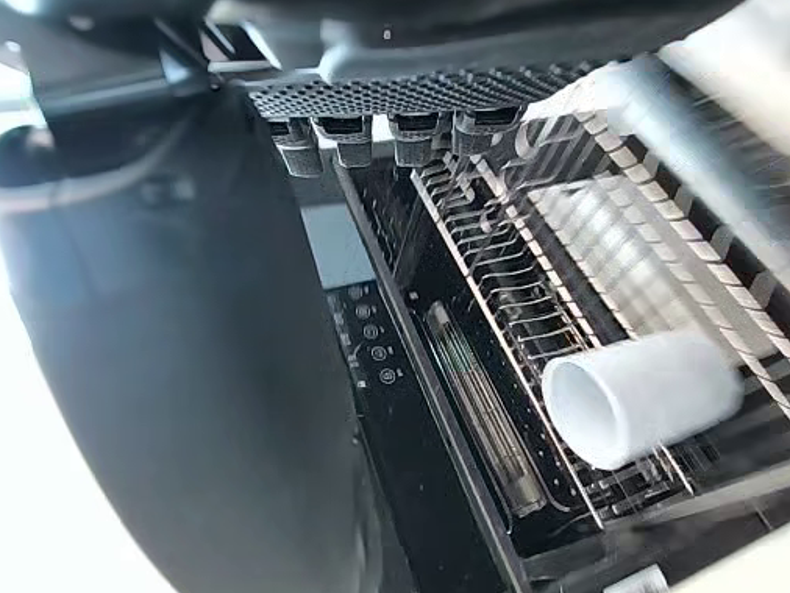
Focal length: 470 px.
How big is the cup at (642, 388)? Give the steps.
True size ≈ 14.7 cm
Edge pixels: (556, 427), (722, 352)
Size in the image = √((722 - 556)² + (427 - 352)²) = 182 px
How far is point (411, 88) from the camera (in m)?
0.086
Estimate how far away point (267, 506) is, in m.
0.064
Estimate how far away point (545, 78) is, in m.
0.079
